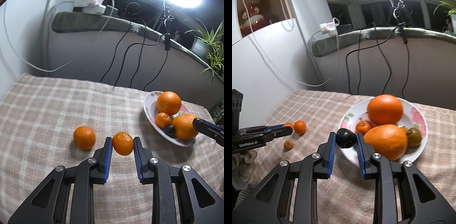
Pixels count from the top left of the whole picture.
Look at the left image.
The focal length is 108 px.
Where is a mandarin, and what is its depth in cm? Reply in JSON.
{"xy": [123, 143], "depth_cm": 11.3}
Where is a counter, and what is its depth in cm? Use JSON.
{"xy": [37, 109], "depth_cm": 17.8}
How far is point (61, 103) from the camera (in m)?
0.211
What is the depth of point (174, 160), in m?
0.204
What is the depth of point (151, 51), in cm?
37.1
